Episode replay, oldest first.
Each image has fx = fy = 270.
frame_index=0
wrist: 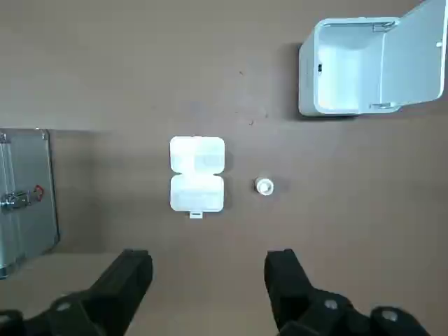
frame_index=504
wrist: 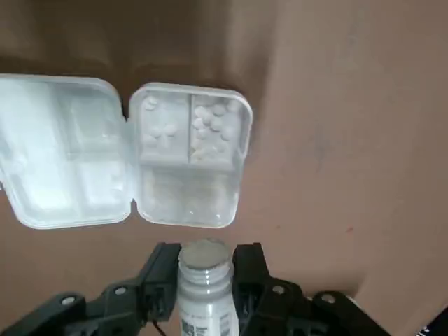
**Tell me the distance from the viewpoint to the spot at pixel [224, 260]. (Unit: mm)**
120

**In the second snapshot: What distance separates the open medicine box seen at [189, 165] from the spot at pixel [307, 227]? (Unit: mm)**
145

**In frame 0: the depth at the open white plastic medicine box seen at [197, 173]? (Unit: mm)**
560

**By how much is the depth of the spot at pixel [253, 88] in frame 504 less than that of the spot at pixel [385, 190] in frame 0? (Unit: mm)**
402

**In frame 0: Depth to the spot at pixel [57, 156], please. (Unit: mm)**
567

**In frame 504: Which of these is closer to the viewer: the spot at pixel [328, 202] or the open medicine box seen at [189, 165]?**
open medicine box seen at [189, 165]

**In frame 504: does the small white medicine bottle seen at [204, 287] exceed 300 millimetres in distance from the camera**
No

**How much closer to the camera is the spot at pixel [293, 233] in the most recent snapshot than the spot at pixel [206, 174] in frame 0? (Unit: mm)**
290

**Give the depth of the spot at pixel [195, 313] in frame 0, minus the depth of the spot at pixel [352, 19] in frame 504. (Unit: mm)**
458

